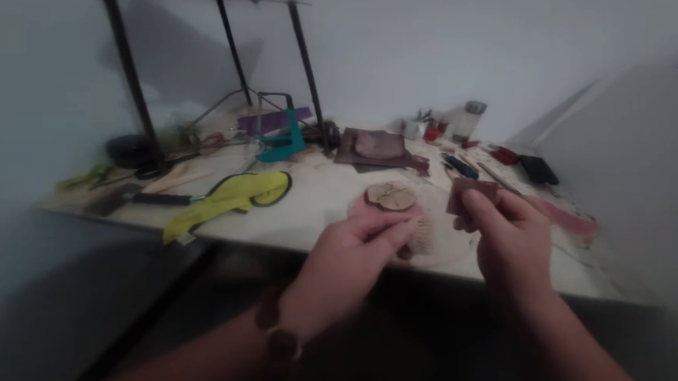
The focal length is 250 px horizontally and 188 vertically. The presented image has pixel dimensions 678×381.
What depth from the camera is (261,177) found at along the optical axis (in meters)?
0.610

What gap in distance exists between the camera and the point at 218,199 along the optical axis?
571mm

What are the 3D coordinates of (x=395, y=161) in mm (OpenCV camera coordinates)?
(169, -116, 723)

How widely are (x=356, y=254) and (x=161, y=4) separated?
0.987m

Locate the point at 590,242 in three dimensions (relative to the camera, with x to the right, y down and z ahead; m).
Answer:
(0.565, 0.160, 0.504)

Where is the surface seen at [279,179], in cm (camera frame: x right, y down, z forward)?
(-13.5, -3.9, 61.7)

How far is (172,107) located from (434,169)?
78.1 centimetres

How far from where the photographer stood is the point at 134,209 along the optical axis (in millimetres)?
575

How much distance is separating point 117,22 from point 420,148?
29.49 inches

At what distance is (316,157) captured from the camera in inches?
28.83

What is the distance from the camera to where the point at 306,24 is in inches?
42.15

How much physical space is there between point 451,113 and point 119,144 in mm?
963

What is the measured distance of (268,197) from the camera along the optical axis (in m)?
0.602

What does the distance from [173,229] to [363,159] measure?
18.37 inches

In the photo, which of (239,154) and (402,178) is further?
(239,154)

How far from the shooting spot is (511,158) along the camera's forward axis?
0.724m

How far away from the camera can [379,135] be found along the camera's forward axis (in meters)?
0.844

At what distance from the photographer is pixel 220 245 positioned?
114.3 centimetres

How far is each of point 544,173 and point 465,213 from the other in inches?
25.17
